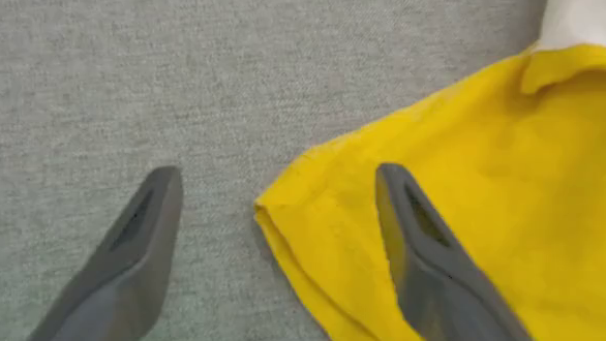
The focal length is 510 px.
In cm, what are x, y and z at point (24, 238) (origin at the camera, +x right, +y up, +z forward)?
(-6.5, -1.6, 11.2)

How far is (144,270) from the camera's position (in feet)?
0.267

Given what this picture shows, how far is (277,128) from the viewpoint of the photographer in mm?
137

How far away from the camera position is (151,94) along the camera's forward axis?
0.135m

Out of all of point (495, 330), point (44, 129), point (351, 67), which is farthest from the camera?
point (351, 67)

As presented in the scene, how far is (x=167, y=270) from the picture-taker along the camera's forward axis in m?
0.090

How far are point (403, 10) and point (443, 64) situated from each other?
2.3cm

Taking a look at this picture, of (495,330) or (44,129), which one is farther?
(44,129)

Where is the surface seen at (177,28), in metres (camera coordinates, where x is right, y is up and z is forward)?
(-0.038, 0.043, 0.147)

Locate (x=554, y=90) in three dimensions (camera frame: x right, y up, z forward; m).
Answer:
(0.067, 0.022, 0.139)

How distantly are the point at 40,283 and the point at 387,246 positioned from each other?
0.249 feet

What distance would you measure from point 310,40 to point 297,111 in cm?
2.6

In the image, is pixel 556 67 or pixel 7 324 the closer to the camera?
pixel 7 324

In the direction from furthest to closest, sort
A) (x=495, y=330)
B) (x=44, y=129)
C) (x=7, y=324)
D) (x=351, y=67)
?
(x=351, y=67)
(x=44, y=129)
(x=7, y=324)
(x=495, y=330)

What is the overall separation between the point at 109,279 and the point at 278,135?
0.069m

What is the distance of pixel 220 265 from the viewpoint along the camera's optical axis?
0.119 m

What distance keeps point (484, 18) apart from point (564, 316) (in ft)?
0.319

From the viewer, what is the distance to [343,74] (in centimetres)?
14.9

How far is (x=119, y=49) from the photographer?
140 millimetres

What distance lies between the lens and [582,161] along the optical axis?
131 mm

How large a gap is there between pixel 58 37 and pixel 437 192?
0.114 meters

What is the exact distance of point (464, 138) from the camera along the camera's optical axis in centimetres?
14.0

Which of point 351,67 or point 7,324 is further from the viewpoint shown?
point 351,67
